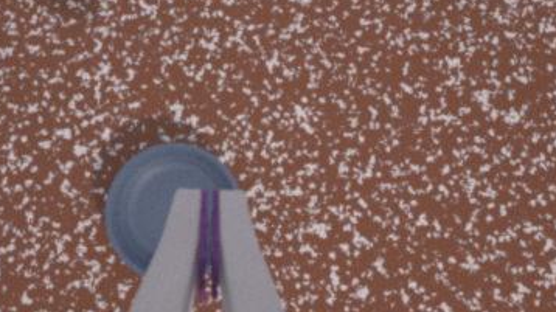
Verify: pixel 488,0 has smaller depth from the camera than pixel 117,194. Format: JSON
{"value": false}
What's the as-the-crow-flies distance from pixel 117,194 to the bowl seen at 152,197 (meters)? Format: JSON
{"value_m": 0.022}
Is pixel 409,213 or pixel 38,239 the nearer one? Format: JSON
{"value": "pixel 38,239"}
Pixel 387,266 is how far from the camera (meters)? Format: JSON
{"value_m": 0.267}
